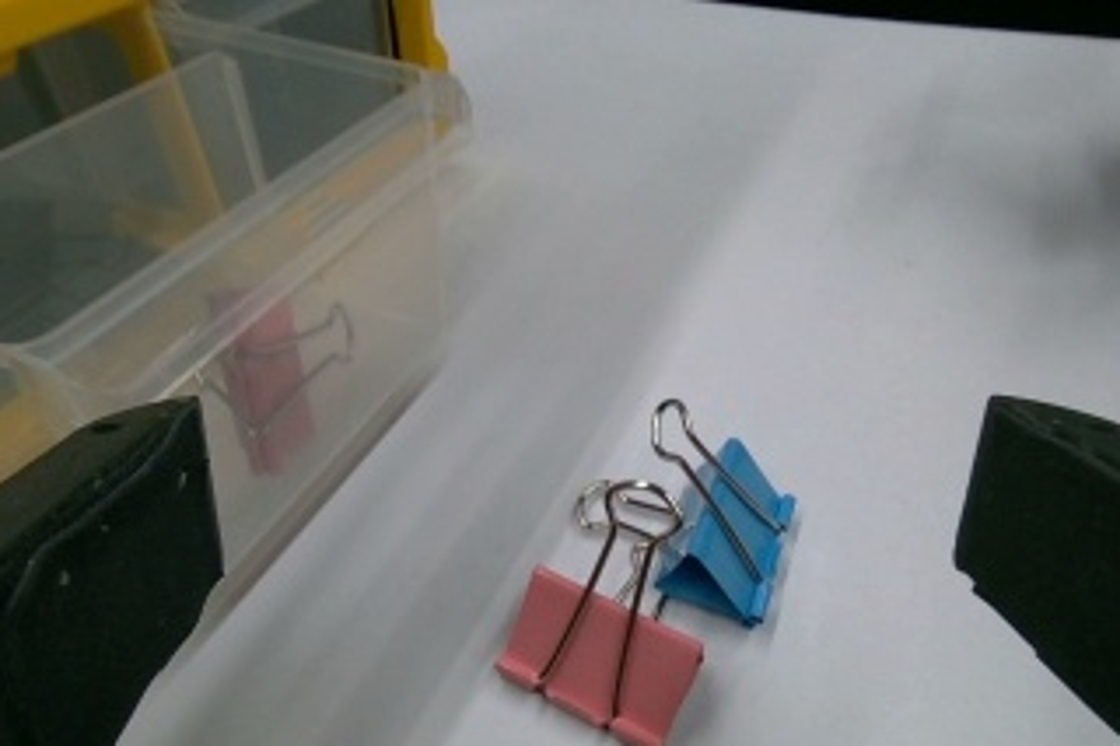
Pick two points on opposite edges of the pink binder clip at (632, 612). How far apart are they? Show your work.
Real size ≈ 3.9 cm
Edges: (536, 569), (699, 642)
Size in the image = √((699 − 536)² + (642 − 569)²) = 179 px
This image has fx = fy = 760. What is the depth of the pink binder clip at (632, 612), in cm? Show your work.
Depth = focal length × real size / size in the image = 760 × 3.9 / 179 = 16.6 cm
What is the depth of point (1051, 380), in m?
0.250
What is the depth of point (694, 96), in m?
0.412
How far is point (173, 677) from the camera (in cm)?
18.1
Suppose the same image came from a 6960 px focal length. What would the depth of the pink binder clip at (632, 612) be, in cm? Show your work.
Depth = focal length × real size / size in the image = 6960 × 3.9 / 179 = 151.6 cm
